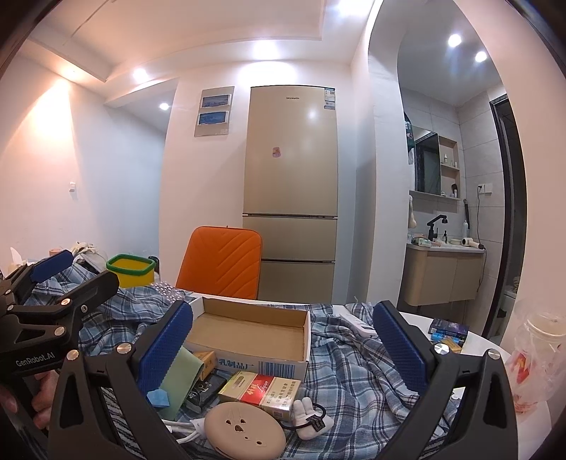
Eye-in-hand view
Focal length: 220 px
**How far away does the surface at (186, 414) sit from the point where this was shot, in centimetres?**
Approx. 17.5 cm

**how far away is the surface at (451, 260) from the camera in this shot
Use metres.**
Approx. 1.197 m

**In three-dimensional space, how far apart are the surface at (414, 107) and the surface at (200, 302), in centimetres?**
Approx. 230.5 cm

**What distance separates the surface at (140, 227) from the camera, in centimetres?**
Approx. 293.4 cm

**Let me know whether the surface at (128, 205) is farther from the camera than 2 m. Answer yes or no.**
Yes

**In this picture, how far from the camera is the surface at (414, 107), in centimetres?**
Approx. 152.9 cm

